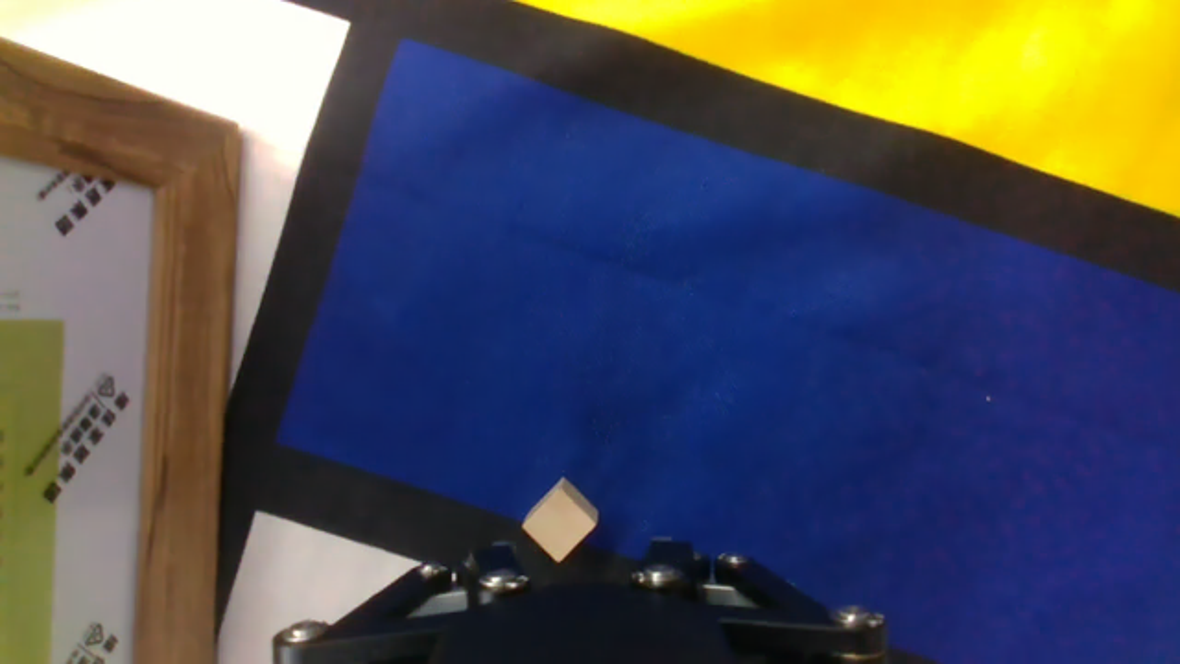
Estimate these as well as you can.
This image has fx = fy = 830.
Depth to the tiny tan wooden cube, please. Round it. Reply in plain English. It's about 30 cm away.
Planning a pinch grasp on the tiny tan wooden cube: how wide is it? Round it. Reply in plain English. roughly 2 cm
